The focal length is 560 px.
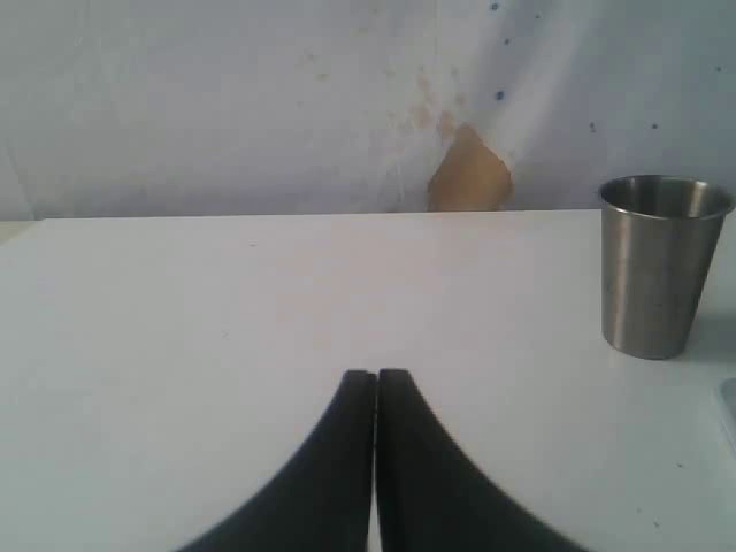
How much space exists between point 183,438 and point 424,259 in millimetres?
304

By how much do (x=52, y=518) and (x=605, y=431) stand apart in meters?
0.332

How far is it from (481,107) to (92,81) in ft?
1.588

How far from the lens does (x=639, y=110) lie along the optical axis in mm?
674

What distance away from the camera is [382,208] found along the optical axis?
759 mm

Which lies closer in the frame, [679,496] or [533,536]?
[533,536]

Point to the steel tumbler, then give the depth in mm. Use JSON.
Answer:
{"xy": [661, 265], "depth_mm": 382}

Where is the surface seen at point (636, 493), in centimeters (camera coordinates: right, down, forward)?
(14.9, 13.4, 31.6)

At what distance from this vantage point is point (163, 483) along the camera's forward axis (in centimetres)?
34.2

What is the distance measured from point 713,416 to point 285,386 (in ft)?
0.936

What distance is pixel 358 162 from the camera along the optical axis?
2.405 ft

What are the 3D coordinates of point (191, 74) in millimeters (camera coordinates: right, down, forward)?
(-214, -217, 700)

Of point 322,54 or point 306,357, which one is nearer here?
point 306,357

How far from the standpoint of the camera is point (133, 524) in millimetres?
317

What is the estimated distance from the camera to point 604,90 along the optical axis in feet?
2.189

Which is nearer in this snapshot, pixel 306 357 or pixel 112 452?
pixel 112 452

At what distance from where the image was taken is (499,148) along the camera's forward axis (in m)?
0.710

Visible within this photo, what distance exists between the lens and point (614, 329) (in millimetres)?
427
